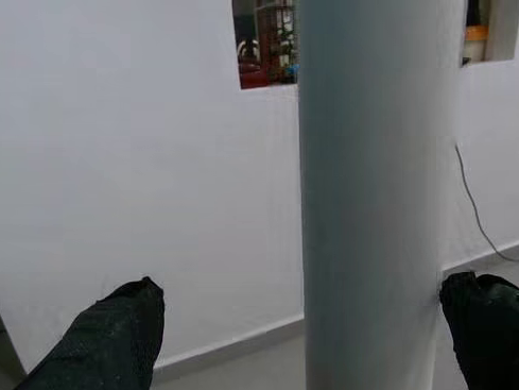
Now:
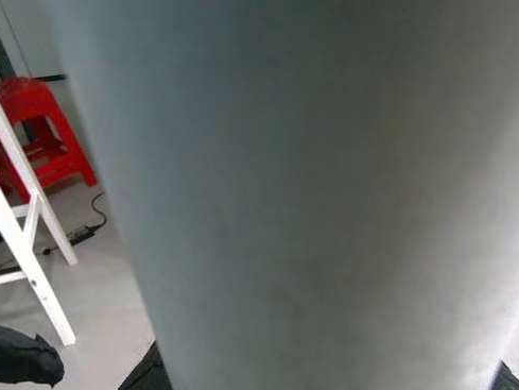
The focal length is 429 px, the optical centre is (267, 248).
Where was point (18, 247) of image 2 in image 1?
out of view
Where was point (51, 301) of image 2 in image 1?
out of view
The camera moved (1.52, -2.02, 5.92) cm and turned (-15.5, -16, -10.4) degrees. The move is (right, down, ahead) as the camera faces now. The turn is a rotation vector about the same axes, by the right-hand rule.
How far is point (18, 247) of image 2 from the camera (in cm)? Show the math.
Same point in image 1: out of view, so can't triangulate
Depth by eye ≈ 93.5 cm
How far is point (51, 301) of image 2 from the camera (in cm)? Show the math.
Same point in image 1: out of view, so can't triangulate
Depth by eye ≈ 101.4 cm
